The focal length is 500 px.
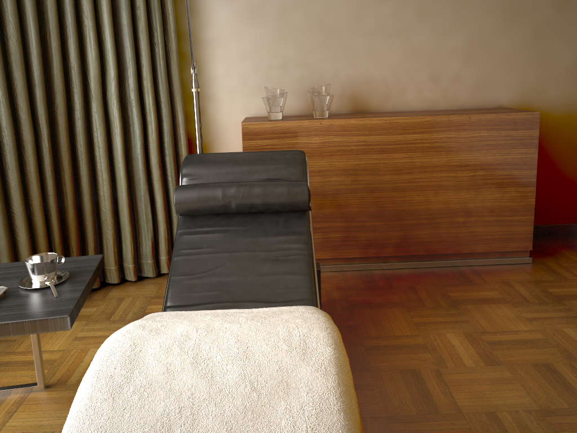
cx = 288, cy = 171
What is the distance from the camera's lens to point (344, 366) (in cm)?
115

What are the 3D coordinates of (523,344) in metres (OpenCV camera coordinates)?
(0.99, 0.73, 2.09)

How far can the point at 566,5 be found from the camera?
122 inches

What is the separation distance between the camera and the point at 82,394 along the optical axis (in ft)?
3.55

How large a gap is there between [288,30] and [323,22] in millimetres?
222

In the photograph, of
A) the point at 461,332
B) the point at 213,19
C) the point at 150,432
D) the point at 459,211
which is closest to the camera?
the point at 150,432

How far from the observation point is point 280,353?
45.6 inches

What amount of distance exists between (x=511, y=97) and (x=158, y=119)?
7.29 ft

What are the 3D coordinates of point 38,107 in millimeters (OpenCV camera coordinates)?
(-1206, -307, 2402)

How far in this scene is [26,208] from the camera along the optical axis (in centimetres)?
245

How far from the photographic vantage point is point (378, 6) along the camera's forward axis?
10.1 feet

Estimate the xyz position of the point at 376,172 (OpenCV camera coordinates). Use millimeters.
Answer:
(498, 6, 2828)

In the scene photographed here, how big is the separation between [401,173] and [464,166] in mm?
358

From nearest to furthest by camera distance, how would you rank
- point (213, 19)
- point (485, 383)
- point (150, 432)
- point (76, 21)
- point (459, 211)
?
point (150, 432)
point (485, 383)
point (76, 21)
point (459, 211)
point (213, 19)

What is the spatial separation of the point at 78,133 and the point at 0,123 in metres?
0.39

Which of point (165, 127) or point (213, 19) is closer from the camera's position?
point (165, 127)

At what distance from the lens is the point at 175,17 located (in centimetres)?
288

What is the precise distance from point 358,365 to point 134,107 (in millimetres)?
1763

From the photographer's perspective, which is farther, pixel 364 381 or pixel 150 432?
pixel 364 381

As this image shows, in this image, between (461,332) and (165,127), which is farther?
(165,127)

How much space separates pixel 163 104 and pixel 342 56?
3.76 feet

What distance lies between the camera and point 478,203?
2873 mm

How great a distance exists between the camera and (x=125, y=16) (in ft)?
8.72
